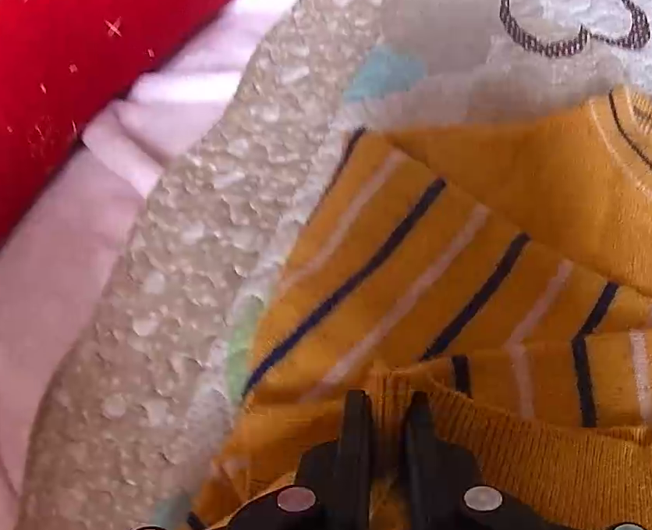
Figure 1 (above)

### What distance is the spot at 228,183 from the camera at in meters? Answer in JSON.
{"result_m": 0.263}

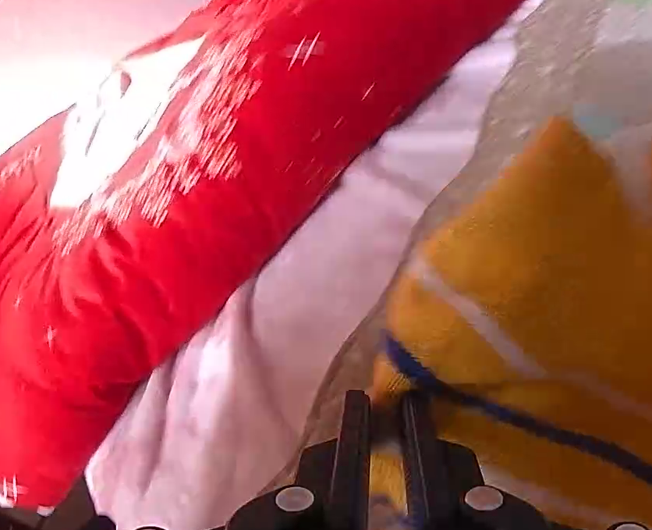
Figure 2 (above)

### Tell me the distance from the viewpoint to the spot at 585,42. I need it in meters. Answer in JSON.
{"result_m": 0.393}

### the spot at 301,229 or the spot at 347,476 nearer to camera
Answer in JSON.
{"result": "spot at 347,476"}

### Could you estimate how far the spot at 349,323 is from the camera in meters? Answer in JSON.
{"result_m": 0.374}

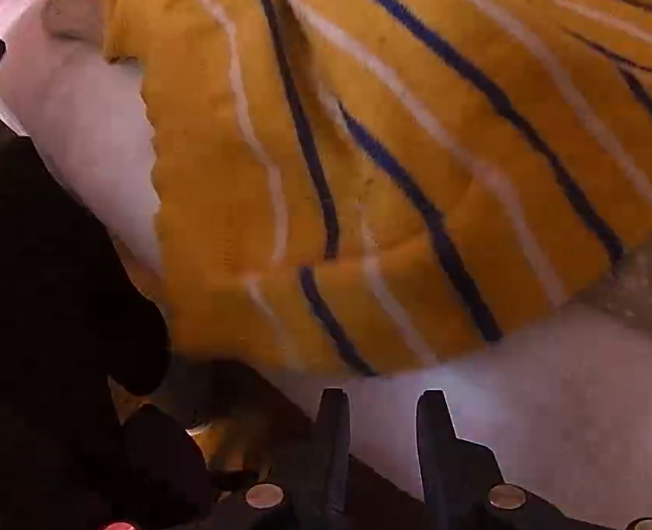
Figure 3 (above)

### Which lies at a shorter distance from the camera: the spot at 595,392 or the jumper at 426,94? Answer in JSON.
{"result": "spot at 595,392"}

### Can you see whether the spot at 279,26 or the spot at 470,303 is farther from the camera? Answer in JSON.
{"result": "spot at 279,26"}

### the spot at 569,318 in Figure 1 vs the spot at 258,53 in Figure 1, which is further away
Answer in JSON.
{"result": "spot at 258,53 in Figure 1"}

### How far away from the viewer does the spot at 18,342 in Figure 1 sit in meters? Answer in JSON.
{"result_m": 0.270}

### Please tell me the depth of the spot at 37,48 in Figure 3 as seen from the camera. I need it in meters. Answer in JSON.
{"result_m": 0.316}

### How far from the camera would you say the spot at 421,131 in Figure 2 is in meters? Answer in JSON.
{"result_m": 0.483}

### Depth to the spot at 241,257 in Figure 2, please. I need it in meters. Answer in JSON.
{"result_m": 0.464}

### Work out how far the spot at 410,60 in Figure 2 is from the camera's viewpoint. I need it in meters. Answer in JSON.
{"result_m": 0.470}

